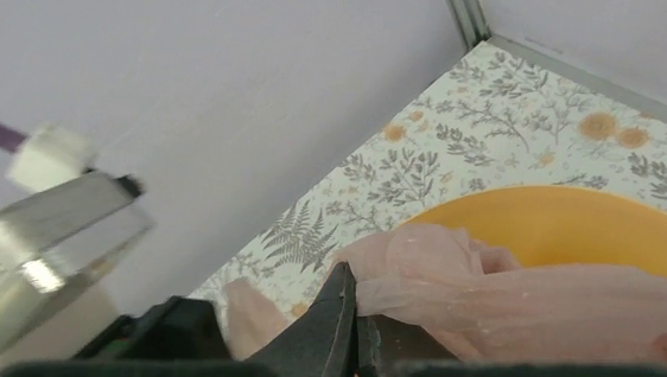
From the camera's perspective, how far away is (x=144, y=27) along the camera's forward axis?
1.850ft

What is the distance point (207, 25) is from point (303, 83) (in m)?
0.146

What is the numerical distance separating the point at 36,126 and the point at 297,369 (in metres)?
0.587

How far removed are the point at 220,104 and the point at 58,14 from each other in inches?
7.56

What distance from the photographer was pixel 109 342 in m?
0.180

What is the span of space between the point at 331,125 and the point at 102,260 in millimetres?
608

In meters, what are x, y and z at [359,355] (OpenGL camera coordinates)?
(0.004, -0.028, -0.084)

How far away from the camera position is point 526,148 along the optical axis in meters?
0.587

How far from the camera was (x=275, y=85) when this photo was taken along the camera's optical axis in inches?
26.34

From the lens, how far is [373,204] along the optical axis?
64.9cm

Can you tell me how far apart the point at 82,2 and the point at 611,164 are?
56.3cm

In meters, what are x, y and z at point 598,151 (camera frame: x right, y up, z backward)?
(0.286, 0.040, -0.539)

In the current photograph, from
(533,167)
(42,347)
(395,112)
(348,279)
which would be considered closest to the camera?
(348,279)

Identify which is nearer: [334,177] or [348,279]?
[348,279]

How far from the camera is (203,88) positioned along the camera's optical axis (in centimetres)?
62.6

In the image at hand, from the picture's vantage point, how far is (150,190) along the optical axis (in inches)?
25.98

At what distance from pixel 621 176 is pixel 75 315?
514 millimetres

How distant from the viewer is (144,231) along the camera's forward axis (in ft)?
0.532

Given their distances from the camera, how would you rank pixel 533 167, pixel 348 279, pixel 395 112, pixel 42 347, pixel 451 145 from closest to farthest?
pixel 348 279 → pixel 42 347 → pixel 533 167 → pixel 451 145 → pixel 395 112

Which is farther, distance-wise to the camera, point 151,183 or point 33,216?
point 151,183

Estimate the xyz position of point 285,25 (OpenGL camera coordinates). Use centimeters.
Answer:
(-5.8, 19.7, -63.5)

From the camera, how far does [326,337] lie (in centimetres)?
9.0

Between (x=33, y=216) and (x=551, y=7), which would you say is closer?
(x=33, y=216)
